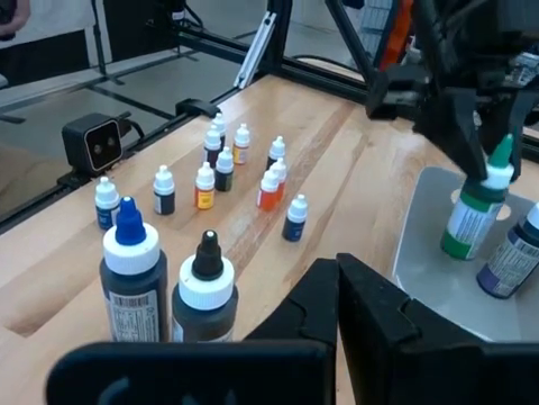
**Question:** Panning which way, right or left, would be sensible if you want the purple-tipped bottle located at (531, 240) centred in the shot?
**Answer:** right

**Question:** In a depth map coloured red for near and blue for far, would the blue-tipped bottle located at (133, 268) be bluer than the green-tipped bottle located at (482, 198)?
**Answer:** no

**Question:** Reading the scene left to right like a line of text, which comes first, the green-tipped bottle located at (482, 198) or the blue-tipped bottle located at (133, 268)?
**Answer:** the blue-tipped bottle

**Question:** If you were moving the blue-tipped bottle located at (133, 268) instead, would you move it left or right, as the camera sees it, to put it dead centre?
**Answer:** right

**Question:** A hand reaching in from which edge of the photo is less likely to knock the green-tipped bottle located at (482, 198), left or right?
**Answer:** left

**Question:** In photo terms, if a rope tied to the purple-tipped bottle located at (531, 240) is pulled leftwards, does the purple-tipped bottle located at (531, 240) move away from the centre or toward the centre?
**Answer:** toward the centre

